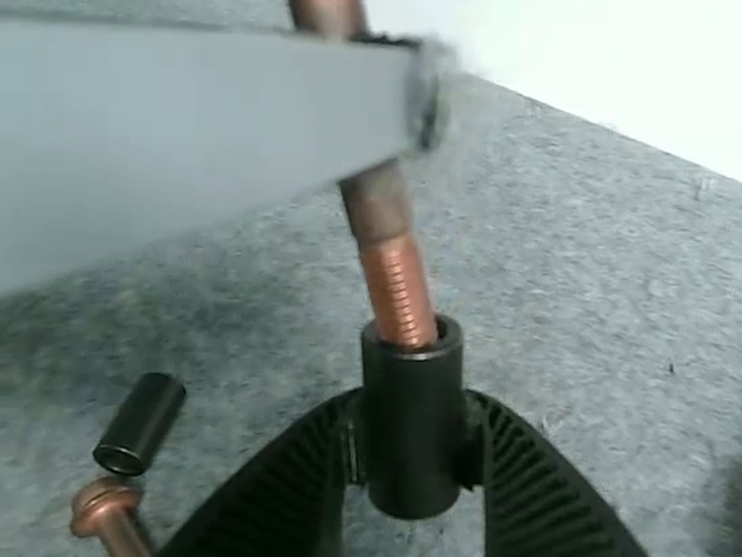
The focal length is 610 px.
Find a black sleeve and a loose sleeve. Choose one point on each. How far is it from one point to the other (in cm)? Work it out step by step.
Black sleeve: at (410, 416), depth ≈ 10.8 cm
Loose sleeve: at (140, 423), depth ≈ 20.9 cm
Offset in the image plane ≈ 10.1 cm
Depth offset = 20.9 − 10.8 = 10.1 cm
Total distance = √(offset in the image plane² + depth offset²) = √(10.1² + 10.1²) = 14.3 cm
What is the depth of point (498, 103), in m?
0.477
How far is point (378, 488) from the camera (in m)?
0.115
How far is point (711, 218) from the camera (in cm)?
38.8
